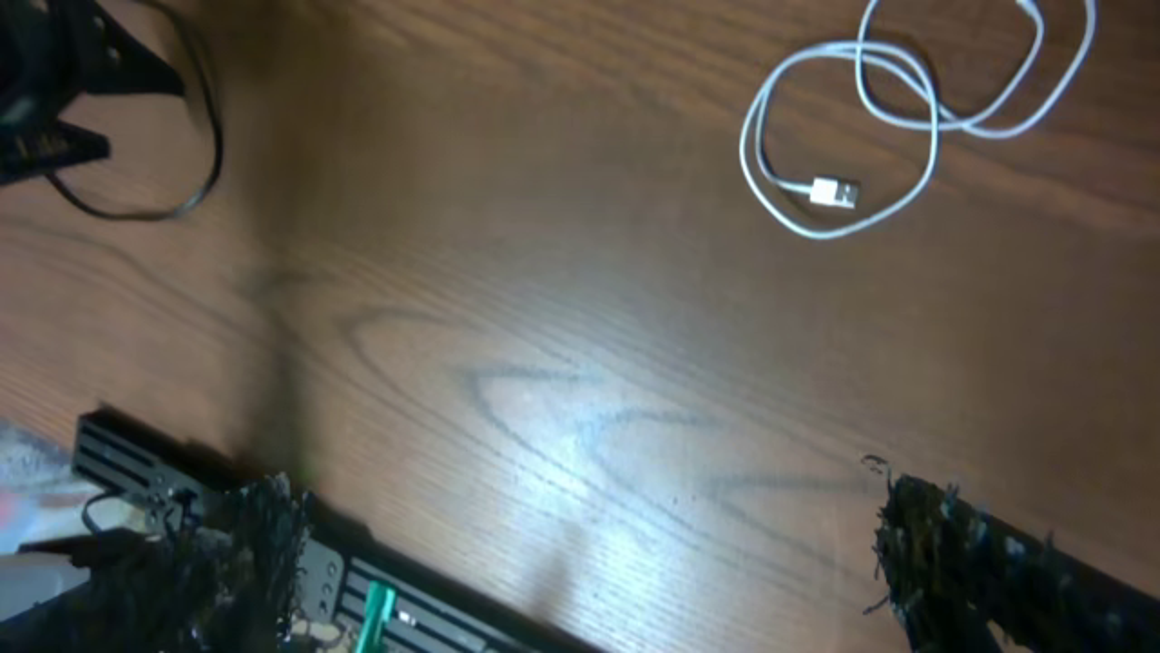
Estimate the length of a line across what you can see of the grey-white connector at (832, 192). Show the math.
Real size ≈ 2.7 cm
Opposite edges: (811, 190), (857, 195)
Size in the image = √((857 - 811)² + (195 - 190)²) = 46 px
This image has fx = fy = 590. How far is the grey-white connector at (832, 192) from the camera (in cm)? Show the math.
Depth = focal length × real size / size in the image = 590 × 2.7 / 46 = 34.6 cm
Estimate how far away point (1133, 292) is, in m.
0.320
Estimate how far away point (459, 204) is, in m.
0.424
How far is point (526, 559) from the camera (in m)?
0.446
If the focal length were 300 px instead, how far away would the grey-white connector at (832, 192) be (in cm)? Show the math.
Depth = focal length × real size / size in the image = 300 × 2.7 / 46 = 17.6 cm
